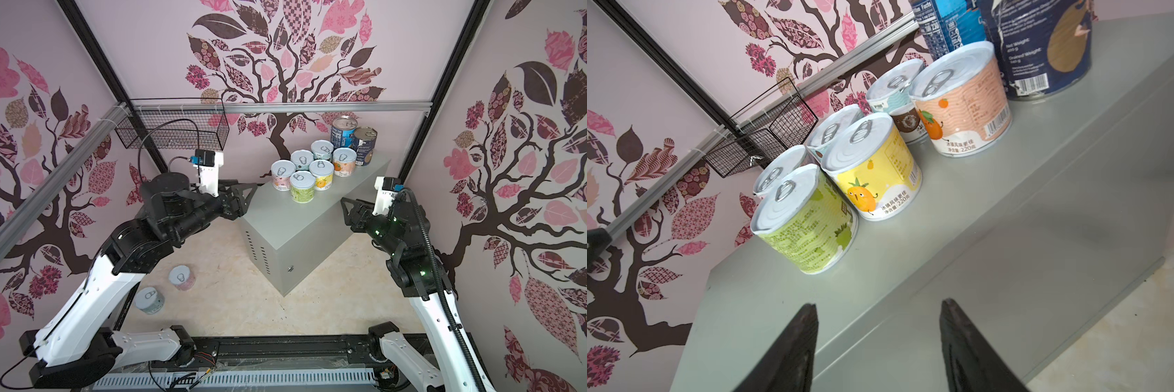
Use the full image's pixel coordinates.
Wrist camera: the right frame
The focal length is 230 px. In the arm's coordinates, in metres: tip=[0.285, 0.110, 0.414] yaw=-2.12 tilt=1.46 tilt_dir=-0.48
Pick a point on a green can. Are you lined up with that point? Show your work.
Green can: at (802, 219)
Where the gripper would land if it went straight down: (926, 362)
Offset right in the image ~ -0.065 m
Offset up in the image ~ 0.083 m
Image right, in the arm's axes = (cos(yaw), sin(yaw)) = (cos(-2.12), sin(-2.12)) = (-0.522, -0.853)
Image up, in the arm's axes = (-sin(yaw), cos(yaw)) = (0.853, -0.522)
Move = offset right * image right + offset up * image up = -0.065 * (-0.522, -0.853) + 0.083 * (0.853, -0.522) = (0.105, 0.012) m
New position = tip + move = (0.285, 0.110) + (0.105, 0.012) = (0.390, 0.122) m
Distance to move = sqrt(0.105**2 + 0.012**2) = 0.106 m
Lined up (within 0.02 m)? 0.106 >= 0.02, so no
